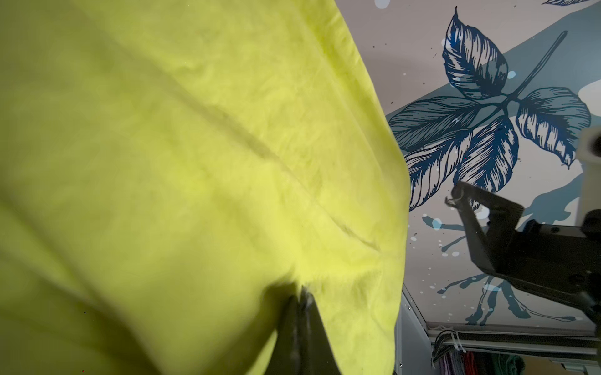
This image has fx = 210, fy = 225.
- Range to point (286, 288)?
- About 9.4 centimeters
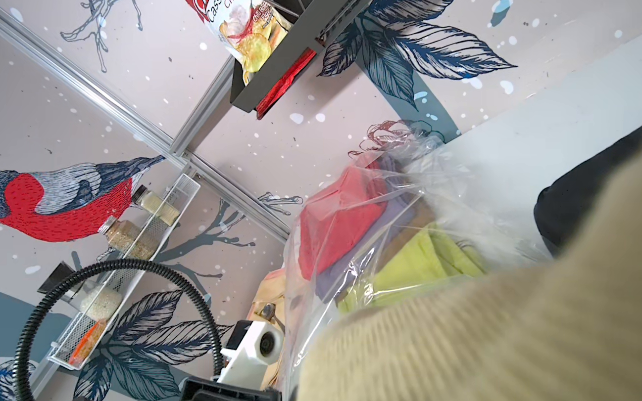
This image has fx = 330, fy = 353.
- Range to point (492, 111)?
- About 66.3 centimeters
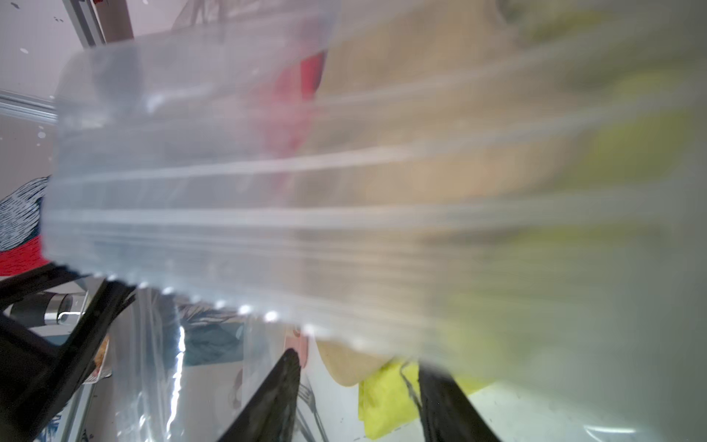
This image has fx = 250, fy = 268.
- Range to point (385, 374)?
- About 18.1 centimeters
